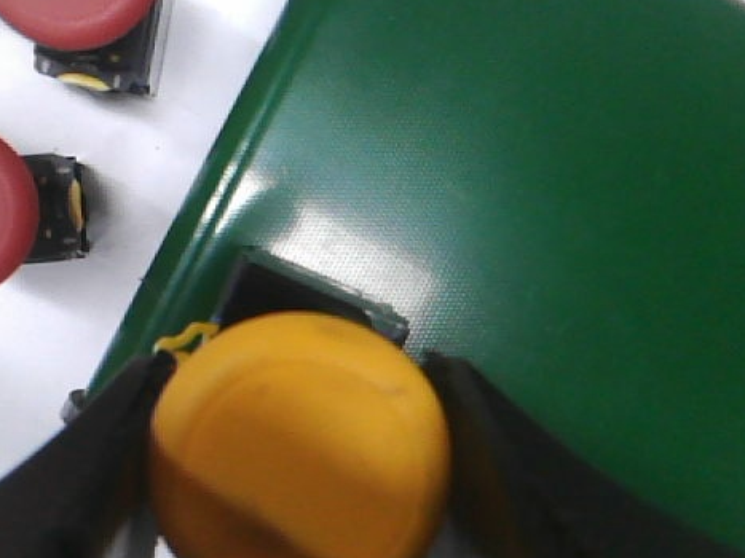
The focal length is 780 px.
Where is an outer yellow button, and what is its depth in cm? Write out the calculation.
Pixel: (302, 440)
Edge pixels: (150, 463), (449, 463)
Span in pixels = 449 - 150 = 299 px
Real span ≈ 3.9 cm
Distance from the camera = focal length × real span / span in pixels = 780 × 3.9 / 299 = 10.2 cm
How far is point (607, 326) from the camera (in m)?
0.179
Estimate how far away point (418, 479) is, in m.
0.100
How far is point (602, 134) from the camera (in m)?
0.179
